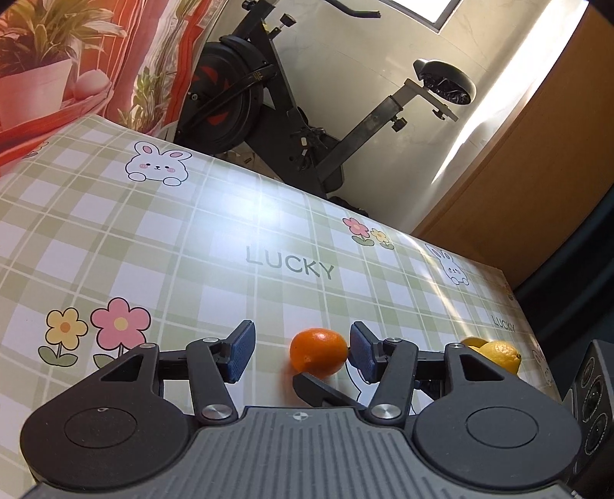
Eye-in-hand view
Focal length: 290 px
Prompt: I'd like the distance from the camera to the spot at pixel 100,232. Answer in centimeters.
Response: 18.0 centimeters.

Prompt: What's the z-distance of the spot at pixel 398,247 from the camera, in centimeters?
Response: 37.9 centimeters.

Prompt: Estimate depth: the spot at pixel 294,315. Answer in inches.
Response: 8.7 inches.

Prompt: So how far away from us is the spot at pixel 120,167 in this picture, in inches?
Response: 9.2 inches.

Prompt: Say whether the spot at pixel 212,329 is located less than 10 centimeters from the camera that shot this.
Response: No.

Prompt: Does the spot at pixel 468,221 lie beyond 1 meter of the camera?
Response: No.

